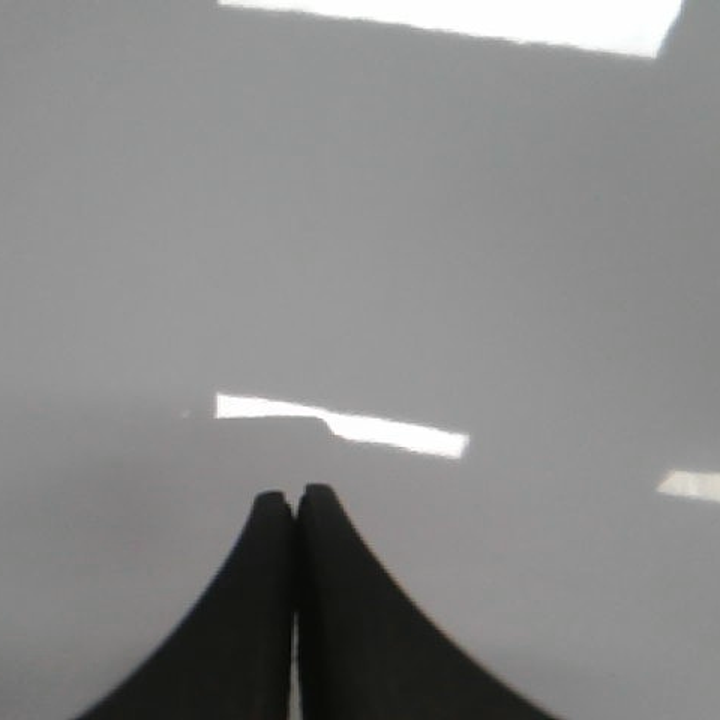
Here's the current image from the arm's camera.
Question: Aligning with the board at pixel (110,225). Lateral correction? Vertical correction, in centimeters? Count right and down as positive.
Answer: [-4.9, -3.2]

Question: Checking: how far is the board at pixel (110,225) from my camera right now, in centimeters?
Answer: 19.5

